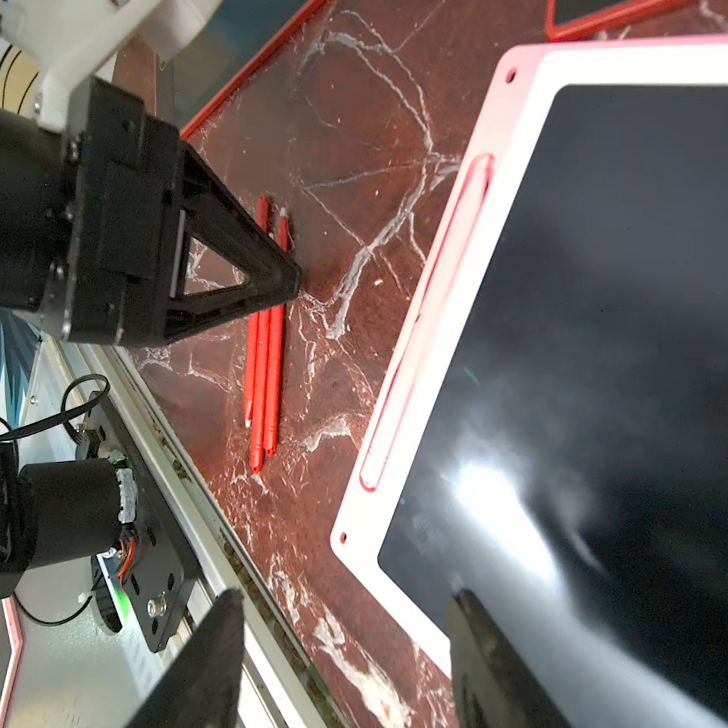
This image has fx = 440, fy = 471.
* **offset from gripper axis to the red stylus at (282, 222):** Left 3.3 cm / up 4.8 cm
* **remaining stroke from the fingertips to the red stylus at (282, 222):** 16.9 cm
